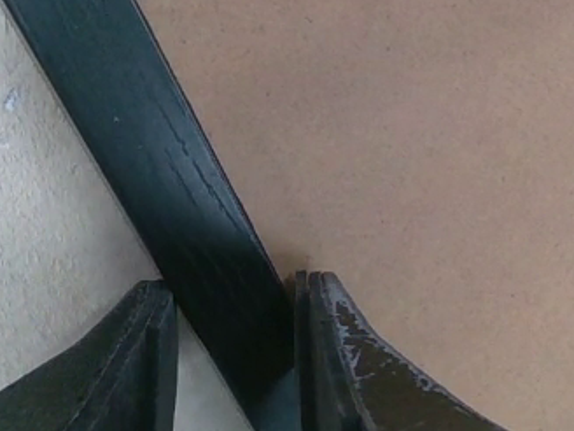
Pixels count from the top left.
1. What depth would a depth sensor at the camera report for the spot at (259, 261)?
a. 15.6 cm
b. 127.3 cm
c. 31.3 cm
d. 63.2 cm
a
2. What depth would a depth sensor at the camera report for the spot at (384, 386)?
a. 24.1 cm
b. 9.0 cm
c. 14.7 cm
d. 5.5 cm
b
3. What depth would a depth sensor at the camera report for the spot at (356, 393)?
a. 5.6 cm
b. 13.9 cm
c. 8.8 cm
c
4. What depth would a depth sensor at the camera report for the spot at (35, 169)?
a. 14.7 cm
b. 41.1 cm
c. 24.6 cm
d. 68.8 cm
a
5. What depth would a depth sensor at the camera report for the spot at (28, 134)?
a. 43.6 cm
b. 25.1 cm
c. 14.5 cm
c
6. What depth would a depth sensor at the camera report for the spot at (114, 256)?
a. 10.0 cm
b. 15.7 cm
b
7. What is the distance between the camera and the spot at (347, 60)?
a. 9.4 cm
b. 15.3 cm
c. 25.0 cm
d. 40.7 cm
b
